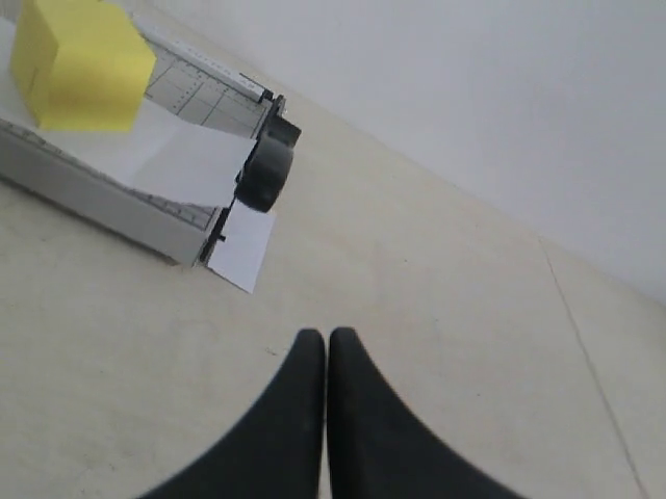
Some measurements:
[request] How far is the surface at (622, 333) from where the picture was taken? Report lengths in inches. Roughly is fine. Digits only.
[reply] 24
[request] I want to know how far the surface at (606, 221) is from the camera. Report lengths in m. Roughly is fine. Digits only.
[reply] 0.69
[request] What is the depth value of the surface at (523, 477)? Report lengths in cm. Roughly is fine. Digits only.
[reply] 37
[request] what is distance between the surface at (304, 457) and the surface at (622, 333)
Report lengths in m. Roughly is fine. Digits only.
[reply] 0.66
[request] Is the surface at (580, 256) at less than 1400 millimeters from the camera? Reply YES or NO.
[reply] YES
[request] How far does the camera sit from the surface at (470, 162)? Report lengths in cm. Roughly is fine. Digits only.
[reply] 67
